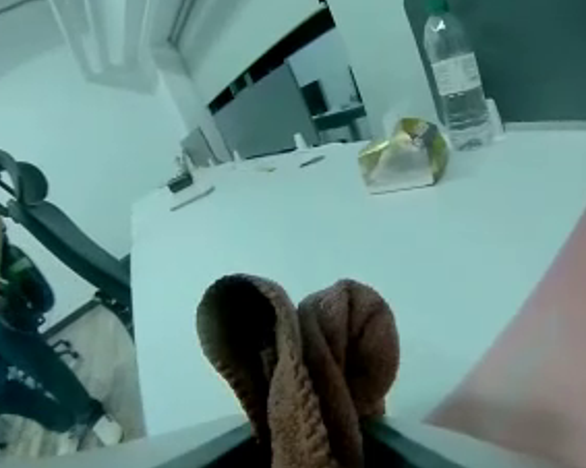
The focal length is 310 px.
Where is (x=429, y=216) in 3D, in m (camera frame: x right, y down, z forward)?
(0.139, -0.019, 0.302)

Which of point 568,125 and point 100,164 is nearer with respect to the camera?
point 568,125

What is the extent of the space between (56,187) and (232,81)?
2119 mm

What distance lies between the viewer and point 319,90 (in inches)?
80.93

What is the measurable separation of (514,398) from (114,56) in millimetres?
3378

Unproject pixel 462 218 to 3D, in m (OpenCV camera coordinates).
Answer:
(0.160, -0.016, 0.272)

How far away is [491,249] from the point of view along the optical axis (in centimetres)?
21.6

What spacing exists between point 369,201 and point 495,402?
304 mm

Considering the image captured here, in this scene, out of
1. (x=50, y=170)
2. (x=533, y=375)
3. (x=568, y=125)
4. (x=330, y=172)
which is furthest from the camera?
(x=50, y=170)

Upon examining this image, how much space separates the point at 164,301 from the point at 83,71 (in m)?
3.14

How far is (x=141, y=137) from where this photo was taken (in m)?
2.87

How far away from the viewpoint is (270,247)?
15.82 inches

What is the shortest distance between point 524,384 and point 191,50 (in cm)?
257.6

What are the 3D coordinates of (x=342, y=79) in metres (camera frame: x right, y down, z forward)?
(0.300, -0.971, 1.851)

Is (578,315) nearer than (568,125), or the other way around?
(578,315)

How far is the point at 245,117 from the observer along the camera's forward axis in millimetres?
1185

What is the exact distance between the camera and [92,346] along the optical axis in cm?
222.0

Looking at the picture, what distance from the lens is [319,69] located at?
1816 millimetres

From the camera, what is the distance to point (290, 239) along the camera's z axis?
1.299ft

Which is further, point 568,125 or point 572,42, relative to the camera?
point 568,125

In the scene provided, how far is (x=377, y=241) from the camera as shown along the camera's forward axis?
0.991 feet

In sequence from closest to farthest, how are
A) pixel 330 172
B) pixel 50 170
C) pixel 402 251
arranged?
pixel 402 251, pixel 330 172, pixel 50 170

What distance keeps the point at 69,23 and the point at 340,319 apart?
98.75 inches
